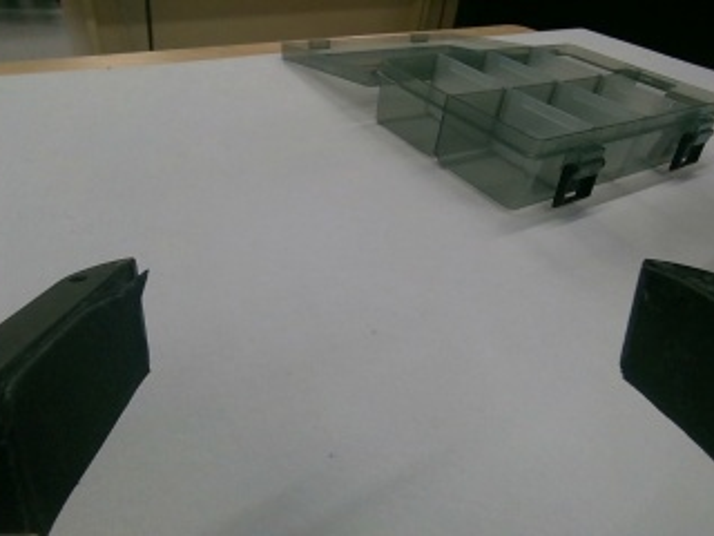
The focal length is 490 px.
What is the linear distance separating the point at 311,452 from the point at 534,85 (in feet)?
0.866

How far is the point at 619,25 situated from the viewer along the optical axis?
1.103 meters

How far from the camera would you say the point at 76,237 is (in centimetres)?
20.3

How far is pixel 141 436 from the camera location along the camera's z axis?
0.457ft

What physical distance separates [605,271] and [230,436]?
18.6 centimetres

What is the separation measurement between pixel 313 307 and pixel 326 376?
3.4 centimetres

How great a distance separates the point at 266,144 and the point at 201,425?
19.1 cm

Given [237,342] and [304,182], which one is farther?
[304,182]

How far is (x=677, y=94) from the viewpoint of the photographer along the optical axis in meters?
0.349

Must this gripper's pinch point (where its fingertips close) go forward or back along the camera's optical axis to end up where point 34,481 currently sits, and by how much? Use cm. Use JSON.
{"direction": "back", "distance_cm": 5.3}

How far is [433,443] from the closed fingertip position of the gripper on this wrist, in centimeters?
6.3

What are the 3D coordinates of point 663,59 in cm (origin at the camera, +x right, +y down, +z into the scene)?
(35.3, -24.1, 57.4)

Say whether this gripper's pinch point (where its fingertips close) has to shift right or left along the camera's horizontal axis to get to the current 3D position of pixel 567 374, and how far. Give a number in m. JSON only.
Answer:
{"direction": "right", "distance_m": 0.073}

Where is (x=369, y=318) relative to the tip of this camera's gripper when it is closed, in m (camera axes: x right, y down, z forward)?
(0.001, 0.012, 0.076)

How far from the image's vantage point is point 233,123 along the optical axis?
30.7cm

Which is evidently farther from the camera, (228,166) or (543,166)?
(228,166)

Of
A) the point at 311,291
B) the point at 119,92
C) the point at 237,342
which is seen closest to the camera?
the point at 237,342

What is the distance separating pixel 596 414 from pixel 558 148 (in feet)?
0.432

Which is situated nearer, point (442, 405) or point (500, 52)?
point (442, 405)

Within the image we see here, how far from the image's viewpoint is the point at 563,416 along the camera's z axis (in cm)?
16.6

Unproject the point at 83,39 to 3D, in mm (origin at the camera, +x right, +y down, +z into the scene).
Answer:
(-842, -705, 1440)

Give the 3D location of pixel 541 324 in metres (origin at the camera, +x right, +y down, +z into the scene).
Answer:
(0.074, 0.023, 0.199)

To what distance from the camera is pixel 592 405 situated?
171mm

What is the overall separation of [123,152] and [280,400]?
18.4cm

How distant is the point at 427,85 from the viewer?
0.916 ft

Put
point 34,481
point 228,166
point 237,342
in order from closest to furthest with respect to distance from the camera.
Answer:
point 34,481
point 237,342
point 228,166

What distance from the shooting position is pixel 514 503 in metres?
0.140
